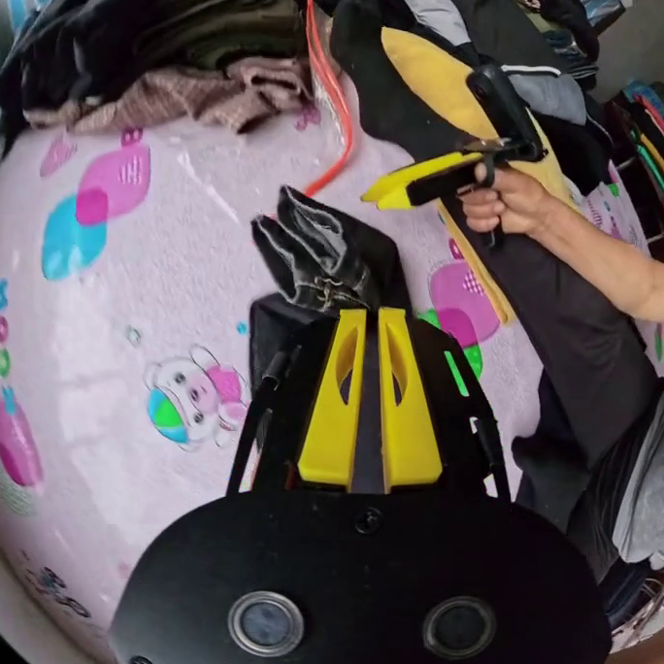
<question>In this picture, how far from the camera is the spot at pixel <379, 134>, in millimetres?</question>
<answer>approximately 349 mm</answer>
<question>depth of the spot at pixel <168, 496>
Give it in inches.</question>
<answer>approximately 10.4 in</answer>
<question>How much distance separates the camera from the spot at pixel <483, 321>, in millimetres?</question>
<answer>approximately 375 mm</answer>
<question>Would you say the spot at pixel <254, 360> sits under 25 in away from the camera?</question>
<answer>yes</answer>
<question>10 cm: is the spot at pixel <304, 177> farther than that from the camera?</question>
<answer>yes</answer>
